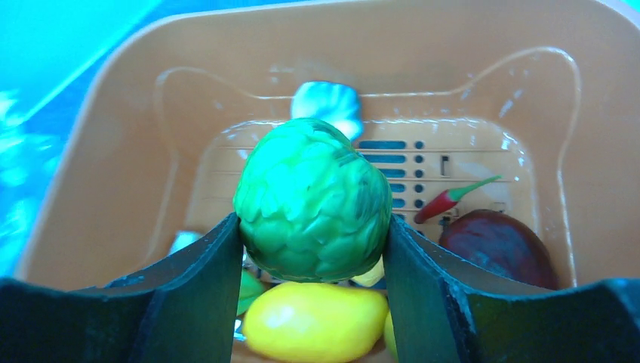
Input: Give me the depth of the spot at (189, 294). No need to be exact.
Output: About 8 cm.
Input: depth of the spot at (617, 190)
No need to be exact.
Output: The depth is 20 cm.
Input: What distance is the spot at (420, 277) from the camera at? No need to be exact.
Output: It's roughly 9 cm from the lens.
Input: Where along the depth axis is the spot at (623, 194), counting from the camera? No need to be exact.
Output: I'd estimate 20 cm.
